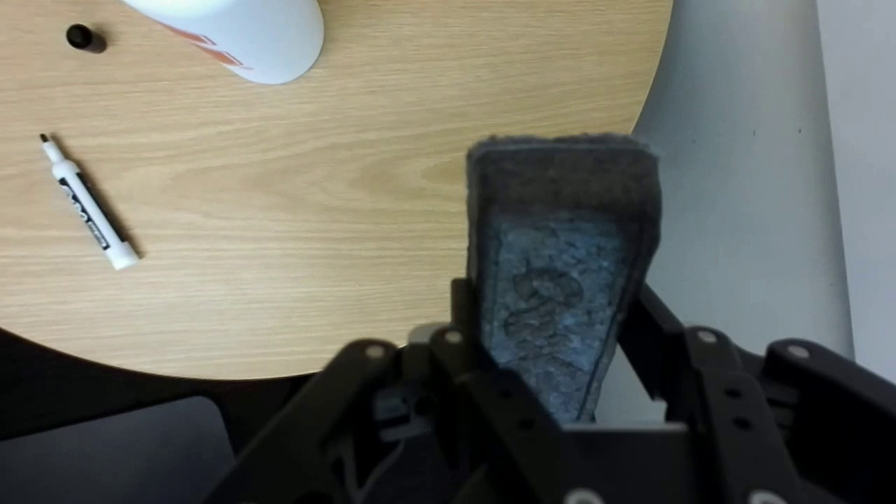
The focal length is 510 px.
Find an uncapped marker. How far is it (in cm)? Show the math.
Pixel: (88, 206)
Endpoints: (42, 134), (129, 267)
Size in the image = sqrt((129 - 42)**2 + (267 - 134)**2) = 159 px
True size ~ 12.3 cm
Distance = focal length * true size / size in the image = 510 * 12.3 / 159 = 39.5 cm
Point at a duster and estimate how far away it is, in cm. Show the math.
Pixel: (559, 279)
Endpoints: (471, 281), (643, 279)
Size in the image = sqrt((643 - 471)**2 + (281 - 279)**2) = 172 px
True size ~ 4.4 cm
Distance = focal length * true size / size in the image = 510 * 4.4 / 172 = 13.0 cm
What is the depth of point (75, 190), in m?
0.410
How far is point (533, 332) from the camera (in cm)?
14.3
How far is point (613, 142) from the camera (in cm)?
12.5
